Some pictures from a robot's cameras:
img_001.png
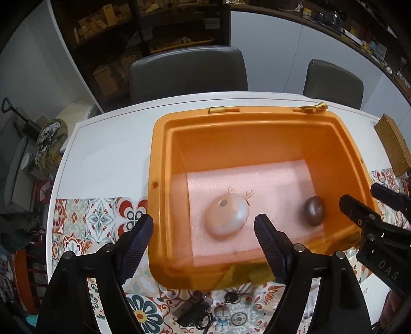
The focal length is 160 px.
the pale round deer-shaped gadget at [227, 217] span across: 0.081 m
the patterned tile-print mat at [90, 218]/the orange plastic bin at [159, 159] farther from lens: The patterned tile-print mat
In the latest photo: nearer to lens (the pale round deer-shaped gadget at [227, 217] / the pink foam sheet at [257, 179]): The pale round deer-shaped gadget
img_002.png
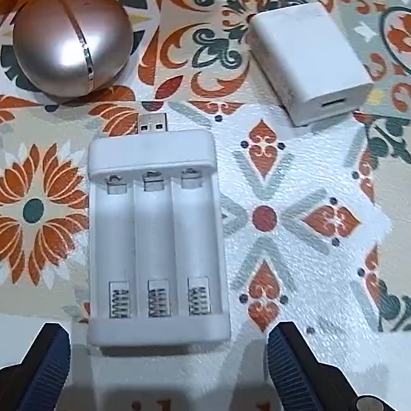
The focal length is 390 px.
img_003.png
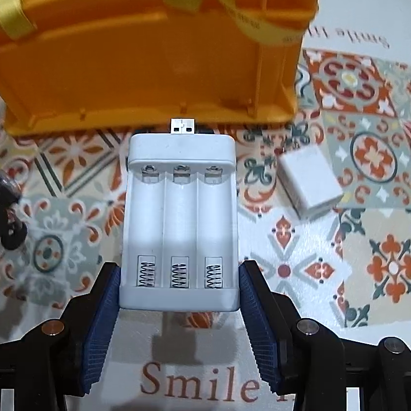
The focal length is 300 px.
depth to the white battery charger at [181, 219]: 0.126 m
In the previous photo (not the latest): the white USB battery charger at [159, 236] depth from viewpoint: 0.137 m
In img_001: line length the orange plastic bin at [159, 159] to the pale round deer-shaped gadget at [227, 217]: 0.133 m
